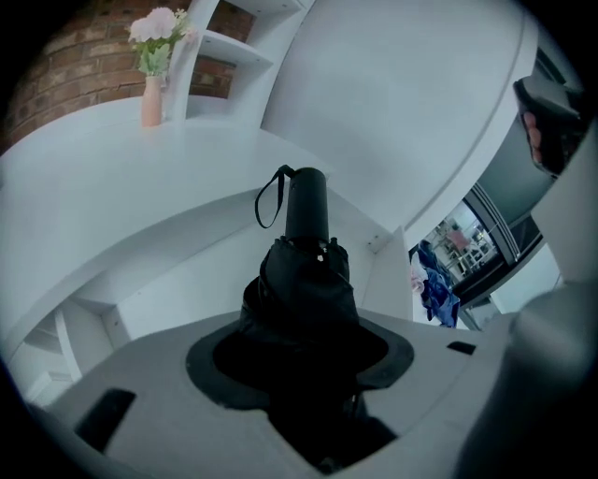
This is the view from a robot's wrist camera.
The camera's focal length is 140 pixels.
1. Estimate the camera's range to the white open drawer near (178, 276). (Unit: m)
About 0.16 meters
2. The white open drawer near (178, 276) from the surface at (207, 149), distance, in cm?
About 21 centimeters
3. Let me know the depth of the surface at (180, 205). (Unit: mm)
About 105 millimeters
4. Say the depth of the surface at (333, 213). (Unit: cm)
About 44 centimeters
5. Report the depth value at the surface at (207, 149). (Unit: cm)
About 19 centimeters
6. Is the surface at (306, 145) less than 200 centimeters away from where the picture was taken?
Yes
